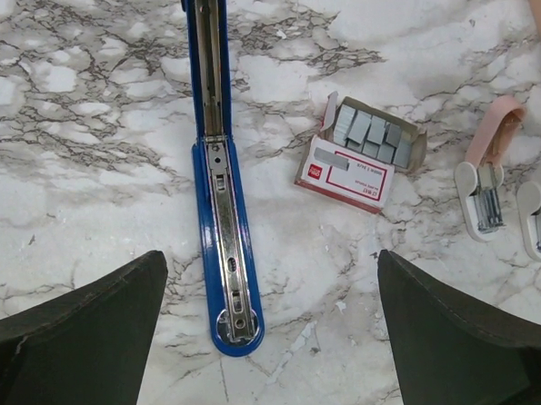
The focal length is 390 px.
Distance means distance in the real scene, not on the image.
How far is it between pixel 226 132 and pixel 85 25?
14.3cm

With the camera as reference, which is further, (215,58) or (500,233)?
(500,233)

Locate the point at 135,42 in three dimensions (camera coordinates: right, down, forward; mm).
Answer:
(-102, -122, 306)

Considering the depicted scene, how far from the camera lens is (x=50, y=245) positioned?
10.51 inches

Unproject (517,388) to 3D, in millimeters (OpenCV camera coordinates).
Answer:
(38, 29, 58)

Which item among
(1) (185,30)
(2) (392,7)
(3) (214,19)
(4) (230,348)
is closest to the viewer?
(3) (214,19)

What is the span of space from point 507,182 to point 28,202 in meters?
0.373

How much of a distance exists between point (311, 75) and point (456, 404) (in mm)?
284

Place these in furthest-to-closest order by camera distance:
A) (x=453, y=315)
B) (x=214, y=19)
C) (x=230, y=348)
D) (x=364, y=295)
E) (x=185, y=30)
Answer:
(x=185, y=30), (x=364, y=295), (x=230, y=348), (x=214, y=19), (x=453, y=315)

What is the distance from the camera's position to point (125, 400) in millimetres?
111

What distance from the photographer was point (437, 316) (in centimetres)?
8.9

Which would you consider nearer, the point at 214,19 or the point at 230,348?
the point at 214,19

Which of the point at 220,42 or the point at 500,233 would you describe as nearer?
the point at 220,42

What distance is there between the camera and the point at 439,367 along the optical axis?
88 millimetres

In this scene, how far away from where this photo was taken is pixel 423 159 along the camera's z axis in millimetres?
302

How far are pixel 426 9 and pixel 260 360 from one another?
33.5 centimetres

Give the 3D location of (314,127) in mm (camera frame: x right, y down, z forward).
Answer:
(35, -60, 313)

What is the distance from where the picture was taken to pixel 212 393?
0.262 m

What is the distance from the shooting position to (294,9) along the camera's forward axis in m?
0.333

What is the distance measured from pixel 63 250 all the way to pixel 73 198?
1.40 inches

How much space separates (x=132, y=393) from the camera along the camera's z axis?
0.117 m

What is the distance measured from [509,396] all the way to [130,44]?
32.2 centimetres

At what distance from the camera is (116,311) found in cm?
10.6
